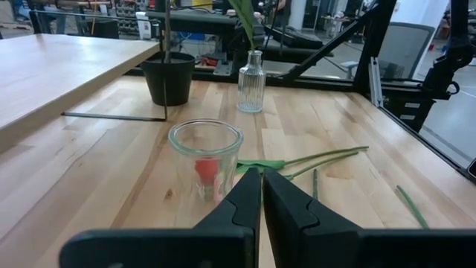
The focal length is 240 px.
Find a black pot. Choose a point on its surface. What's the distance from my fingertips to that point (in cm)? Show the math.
Where the fingertips would meet: at (262, 178), depth ≈ 11.0 cm
Black pot: at (174, 71), depth ≈ 49.2 cm
Forward = object depth - fingertip depth = 49.2 - 11.0 = 38.2 cm
Right of the fingertips ≈ -14.4 cm
Down from the fingertips ≈ -15.1 cm
Distance = √(forward² + right² + down²) = √(38.2² + (-14.4)² + (-15.1)²) = 43.5 cm
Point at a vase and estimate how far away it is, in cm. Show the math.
Pixel: (251, 78)
Edges: (249, 112), (254, 50)
Apparent size = √((254 - 249)² + (112 - 50)²) = 62 px
Real size ≈ 13.0 cm
Distance = focal length · real size / apparent size = 240 · 13.0 / 62 = 50.3 cm
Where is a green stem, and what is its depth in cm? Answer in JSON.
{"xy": [415, 211], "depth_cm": 30.1}
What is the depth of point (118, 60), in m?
0.276
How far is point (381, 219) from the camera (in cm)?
28.6
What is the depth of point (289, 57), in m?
0.922
